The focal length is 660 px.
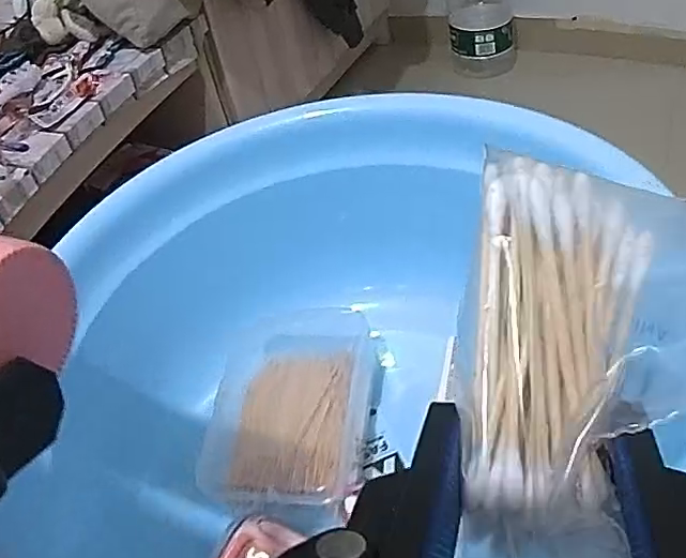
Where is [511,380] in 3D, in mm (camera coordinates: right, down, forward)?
(29, 18, 113)

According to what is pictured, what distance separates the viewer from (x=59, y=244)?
26.0cm

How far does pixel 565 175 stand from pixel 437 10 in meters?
1.672

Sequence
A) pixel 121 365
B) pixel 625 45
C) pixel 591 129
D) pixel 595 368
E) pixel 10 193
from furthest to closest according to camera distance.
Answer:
pixel 625 45 > pixel 591 129 > pixel 10 193 > pixel 121 365 > pixel 595 368

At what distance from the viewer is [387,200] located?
0.967ft

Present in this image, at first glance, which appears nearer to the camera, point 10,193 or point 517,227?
point 517,227

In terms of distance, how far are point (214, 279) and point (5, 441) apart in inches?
7.63

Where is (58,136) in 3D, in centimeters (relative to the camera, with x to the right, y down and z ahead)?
(-41.2, -18.7, 84.7)

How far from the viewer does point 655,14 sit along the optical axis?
1361 millimetres

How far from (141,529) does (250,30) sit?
3.539 ft

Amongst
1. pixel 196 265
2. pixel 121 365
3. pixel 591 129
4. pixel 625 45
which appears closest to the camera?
pixel 121 365

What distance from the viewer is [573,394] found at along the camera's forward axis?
10.8cm

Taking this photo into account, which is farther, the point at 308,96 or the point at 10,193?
the point at 308,96

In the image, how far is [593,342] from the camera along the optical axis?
11.0 cm

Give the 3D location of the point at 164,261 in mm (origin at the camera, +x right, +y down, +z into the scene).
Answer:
(-81, -7, 287)

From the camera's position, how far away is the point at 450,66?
158.0 cm

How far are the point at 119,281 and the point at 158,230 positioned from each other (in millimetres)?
29

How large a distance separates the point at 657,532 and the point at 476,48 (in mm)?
1528

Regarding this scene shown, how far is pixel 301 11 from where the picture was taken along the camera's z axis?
1275 mm

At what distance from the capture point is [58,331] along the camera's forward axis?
130 millimetres

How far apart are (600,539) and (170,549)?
7.61 inches

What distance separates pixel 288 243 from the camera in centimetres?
30.8

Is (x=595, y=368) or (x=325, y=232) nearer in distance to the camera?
(x=595, y=368)
